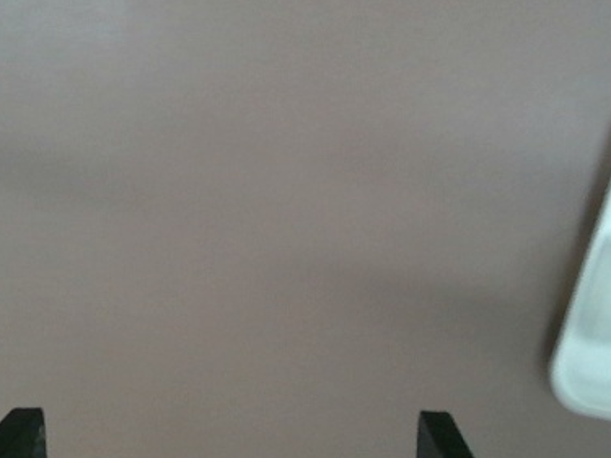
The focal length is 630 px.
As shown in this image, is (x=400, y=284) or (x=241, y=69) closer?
(x=241, y=69)

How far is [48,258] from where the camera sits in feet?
1.401

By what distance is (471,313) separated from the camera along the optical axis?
1.467 ft

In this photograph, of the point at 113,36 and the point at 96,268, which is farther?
the point at 96,268

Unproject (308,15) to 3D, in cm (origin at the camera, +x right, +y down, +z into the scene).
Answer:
(0.2, -13.6, 39.7)

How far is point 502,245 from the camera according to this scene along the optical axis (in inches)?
17.18

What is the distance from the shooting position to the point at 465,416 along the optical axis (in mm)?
465

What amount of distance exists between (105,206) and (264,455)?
0.704 feet

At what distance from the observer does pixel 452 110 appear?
41.4cm

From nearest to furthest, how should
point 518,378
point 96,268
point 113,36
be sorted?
1. point 113,36
2. point 96,268
3. point 518,378

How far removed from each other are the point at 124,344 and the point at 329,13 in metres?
0.265

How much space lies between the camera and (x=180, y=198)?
42.1 centimetres

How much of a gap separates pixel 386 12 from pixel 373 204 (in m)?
0.124

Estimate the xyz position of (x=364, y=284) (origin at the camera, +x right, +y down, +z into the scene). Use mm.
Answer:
(40, 38, 439)

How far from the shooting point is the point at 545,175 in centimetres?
42.6

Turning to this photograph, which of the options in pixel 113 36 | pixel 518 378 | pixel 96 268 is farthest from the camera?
pixel 518 378

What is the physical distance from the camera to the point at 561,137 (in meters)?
0.421

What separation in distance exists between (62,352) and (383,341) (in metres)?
0.228

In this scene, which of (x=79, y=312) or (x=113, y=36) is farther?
(x=79, y=312)

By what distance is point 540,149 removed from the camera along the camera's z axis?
1.385 feet

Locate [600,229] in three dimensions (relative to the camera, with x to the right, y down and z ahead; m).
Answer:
(0.195, 0.000, 0.428)

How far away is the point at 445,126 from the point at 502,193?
0.060 m

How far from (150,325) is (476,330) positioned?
22.8cm
